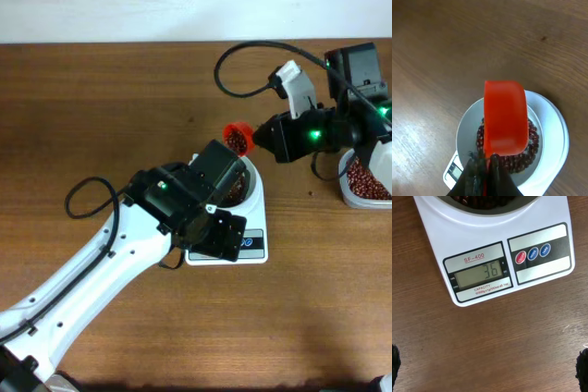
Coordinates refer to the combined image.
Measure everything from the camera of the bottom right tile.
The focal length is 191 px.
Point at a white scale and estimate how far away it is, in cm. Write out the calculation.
Pixel: (497, 229)
Edges: (431, 248), (568, 207)
Apparent span = √((568 - 431)² + (248 - 207)²) = 143 px
True span ≈ 15.3 cm
Depth = focal length × true span / apparent span = 191 × 15.3 / 143 = 20.4 cm
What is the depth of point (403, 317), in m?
0.240
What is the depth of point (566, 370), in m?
0.283
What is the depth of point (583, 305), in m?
0.259
